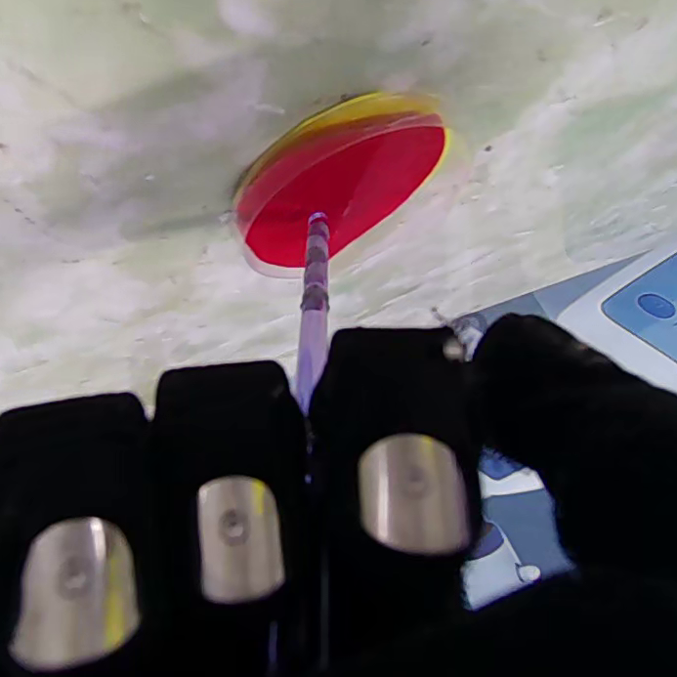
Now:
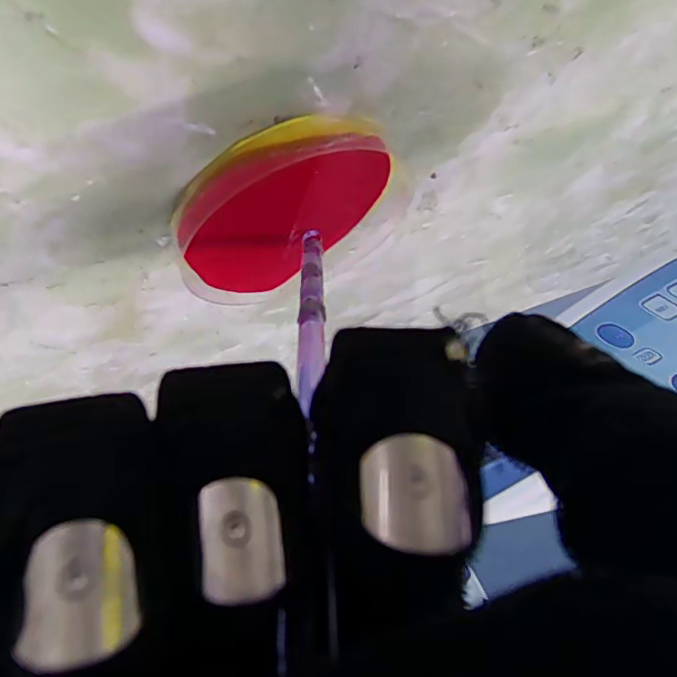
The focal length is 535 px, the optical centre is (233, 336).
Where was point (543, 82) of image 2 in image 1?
[606, 53]
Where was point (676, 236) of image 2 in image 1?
out of view
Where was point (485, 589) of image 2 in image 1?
[517, 554]
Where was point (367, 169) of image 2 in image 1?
[426, 145]
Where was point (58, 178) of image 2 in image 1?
[135, 159]
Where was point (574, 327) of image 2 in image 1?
[614, 298]
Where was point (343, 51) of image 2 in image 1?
[414, 29]
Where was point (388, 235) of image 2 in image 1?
[437, 208]
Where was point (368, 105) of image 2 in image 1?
[433, 80]
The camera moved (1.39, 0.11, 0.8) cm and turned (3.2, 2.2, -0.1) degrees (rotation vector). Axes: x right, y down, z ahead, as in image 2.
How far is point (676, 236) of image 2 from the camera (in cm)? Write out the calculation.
In image 1: out of view, so can't triangulate
Estimated depth: about 42.3 cm
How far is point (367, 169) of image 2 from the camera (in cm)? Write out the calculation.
In image 1: (426, 145)
Lens distortion: small
Corrected for the turn = (426, 145) rotated by (-3.2, -2.2, 0.1) degrees = (400, 181)
Disparity in x = 400 - 367 = 33 px
Pixels from centre = 400 - 233 = 167 px
Depth = (focal length * move right - pixels from centre * move ahead) / disparity = (535 * 1.39 - 167 * 0.8) / 33 = (743.65 - 133.6) / 33 = 610.05 / 33 = 18.5 cm
